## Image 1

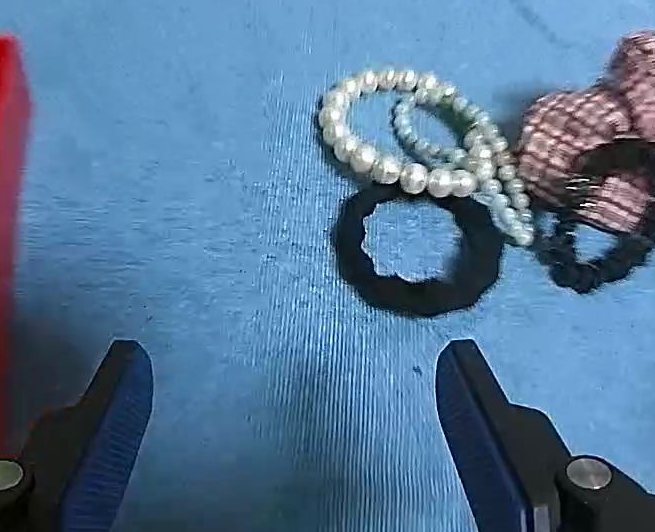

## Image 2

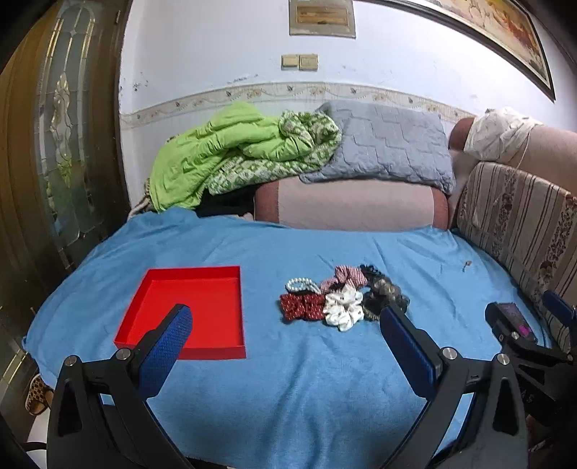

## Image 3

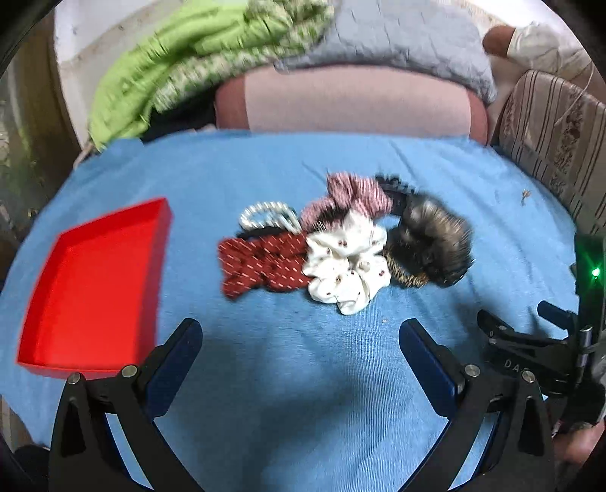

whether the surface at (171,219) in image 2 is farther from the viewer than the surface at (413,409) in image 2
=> Yes
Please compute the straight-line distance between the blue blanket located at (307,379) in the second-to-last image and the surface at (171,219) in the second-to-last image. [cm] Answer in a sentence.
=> Going straight from the blue blanket located at (307,379) in the second-to-last image to the surface at (171,219) in the second-to-last image covers 71.6 cm.
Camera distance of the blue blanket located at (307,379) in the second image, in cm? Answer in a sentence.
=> The distance between the lens and the blue blanket located at (307,379) in the second image is 28.2 cm.
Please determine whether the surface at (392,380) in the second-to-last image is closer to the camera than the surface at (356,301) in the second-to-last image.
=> Yes
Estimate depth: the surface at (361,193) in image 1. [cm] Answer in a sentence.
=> The range from the camera to the surface at (361,193) in image 1 is 21.0 cm.
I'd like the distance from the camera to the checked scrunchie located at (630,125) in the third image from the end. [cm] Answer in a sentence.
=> Looking through the camera, the checked scrunchie located at (630,125) in the third image from the end is about 19.5 cm away.
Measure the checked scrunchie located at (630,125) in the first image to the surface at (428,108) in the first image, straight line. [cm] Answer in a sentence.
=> Taking depth into account, the checked scrunchie located at (630,125) in the first image and the surface at (428,108) in the first image are 8.1 cm apart.
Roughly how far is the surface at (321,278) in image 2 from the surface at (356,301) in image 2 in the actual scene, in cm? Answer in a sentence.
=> The distance of the surface at (321,278) in image 2 from the surface at (356,301) in image 2 is about 12.7 cm.
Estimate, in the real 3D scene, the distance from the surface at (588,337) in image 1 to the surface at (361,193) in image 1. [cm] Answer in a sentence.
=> From the surface at (588,337) in image 1 to the surface at (361,193) in image 1 it is 9.3 cm.
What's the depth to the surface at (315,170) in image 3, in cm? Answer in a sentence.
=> The estimated depth of the surface at (315,170) in image 3 from the camera is 35.9 cm.
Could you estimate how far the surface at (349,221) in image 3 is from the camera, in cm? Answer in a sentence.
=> Looking through the camera, the surface at (349,221) in image 3 is about 20.5 cm away.
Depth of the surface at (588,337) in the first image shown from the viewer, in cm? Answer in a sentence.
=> Measured from the camera, the surface at (588,337) in the first image shown is 19.4 cm away.
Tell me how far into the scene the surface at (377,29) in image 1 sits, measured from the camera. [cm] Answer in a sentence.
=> The range from the camera to the surface at (377,29) in image 1 is 25.6 cm.
